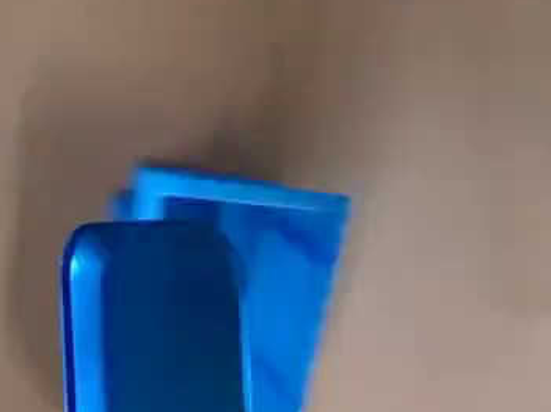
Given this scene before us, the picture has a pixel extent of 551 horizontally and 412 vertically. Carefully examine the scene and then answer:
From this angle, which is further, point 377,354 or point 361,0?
point 377,354

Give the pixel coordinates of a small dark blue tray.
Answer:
(156,362)

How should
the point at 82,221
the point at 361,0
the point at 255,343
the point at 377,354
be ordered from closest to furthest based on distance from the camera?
the point at 82,221 → the point at 361,0 → the point at 255,343 → the point at 377,354

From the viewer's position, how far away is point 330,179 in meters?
0.405

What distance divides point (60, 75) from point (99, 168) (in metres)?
0.054

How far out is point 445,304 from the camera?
0.468 meters

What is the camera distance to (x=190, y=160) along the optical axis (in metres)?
0.368

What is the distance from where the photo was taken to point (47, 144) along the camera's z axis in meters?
0.339

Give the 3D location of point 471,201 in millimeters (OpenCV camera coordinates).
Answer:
(147, -3, 451)

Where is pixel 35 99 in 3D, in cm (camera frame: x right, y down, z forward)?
(-12.8, -5.7, 33.0)

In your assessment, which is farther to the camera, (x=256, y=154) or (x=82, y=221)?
(x=256, y=154)

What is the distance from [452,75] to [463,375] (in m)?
0.246

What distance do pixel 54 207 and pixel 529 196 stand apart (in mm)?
347

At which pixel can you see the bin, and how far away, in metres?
(266,256), 0.399 metres

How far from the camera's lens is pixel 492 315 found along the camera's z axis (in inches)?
19.25

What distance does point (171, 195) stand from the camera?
0.292 metres

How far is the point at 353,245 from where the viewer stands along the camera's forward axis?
0.424 m

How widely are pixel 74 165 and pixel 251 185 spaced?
0.110m

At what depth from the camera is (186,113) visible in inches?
14.20
